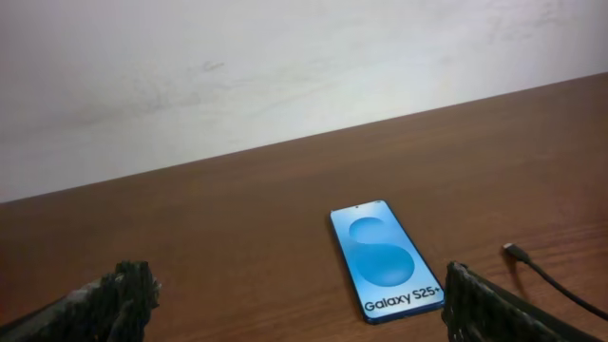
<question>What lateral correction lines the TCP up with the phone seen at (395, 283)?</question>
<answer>right: 3.4 inches</answer>
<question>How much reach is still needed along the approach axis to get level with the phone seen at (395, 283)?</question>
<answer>about 5.6 inches</answer>
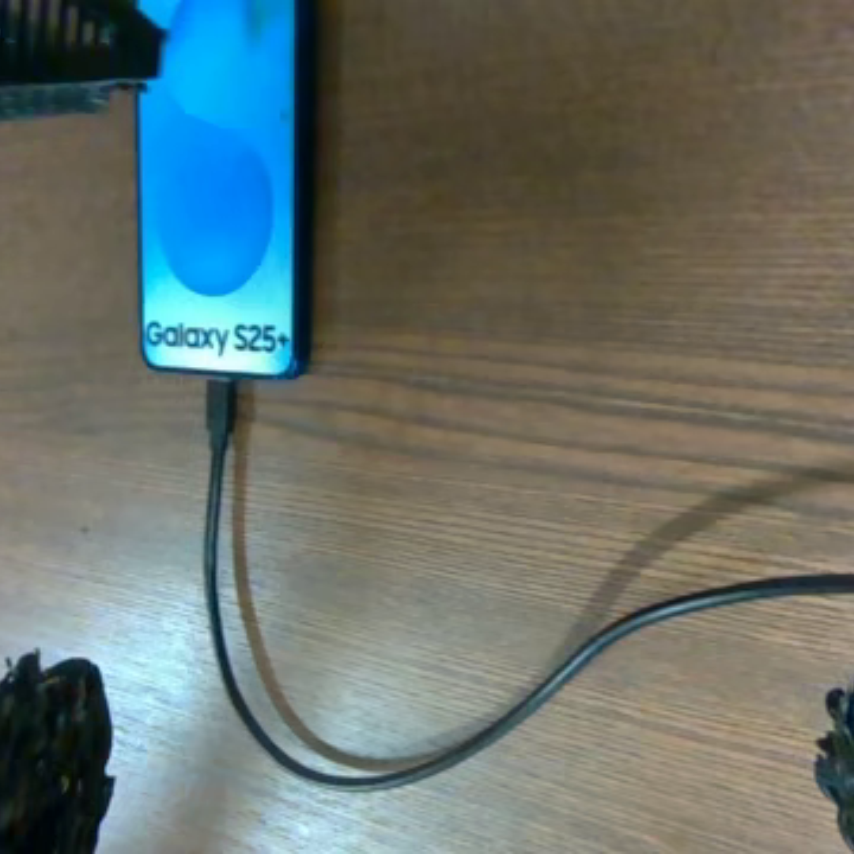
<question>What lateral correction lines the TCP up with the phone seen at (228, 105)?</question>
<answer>left: 3.3 inches</answer>
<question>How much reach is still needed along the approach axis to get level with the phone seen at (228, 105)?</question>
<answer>about 7.9 inches</answer>
